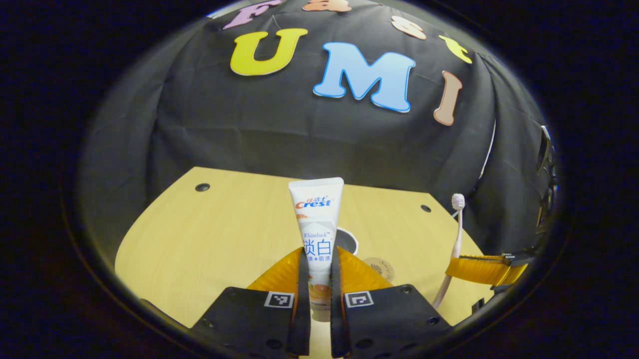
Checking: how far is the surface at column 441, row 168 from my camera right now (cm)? 67.4
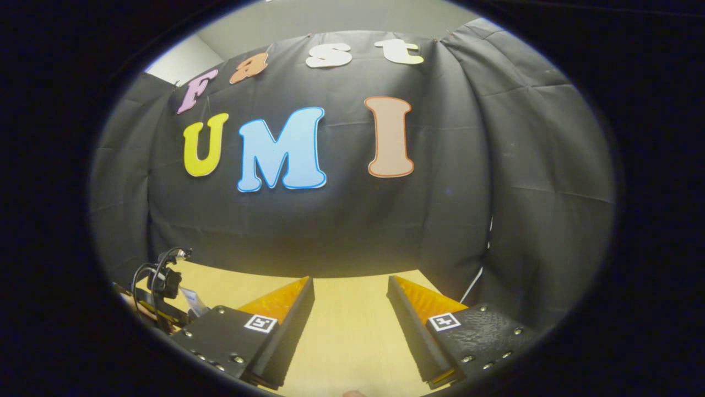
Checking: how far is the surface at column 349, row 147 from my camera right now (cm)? 53.0
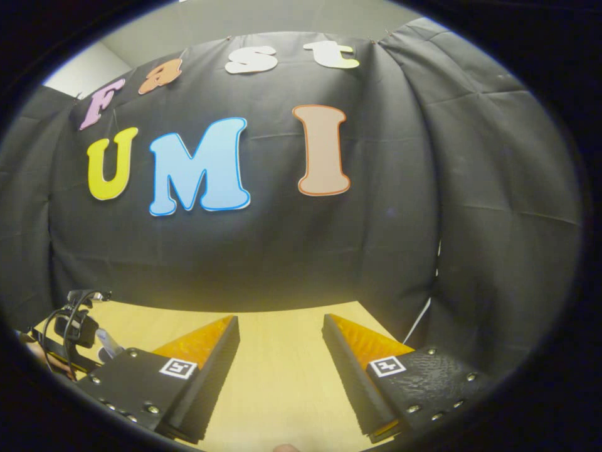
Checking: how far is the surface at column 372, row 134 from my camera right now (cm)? 55.0
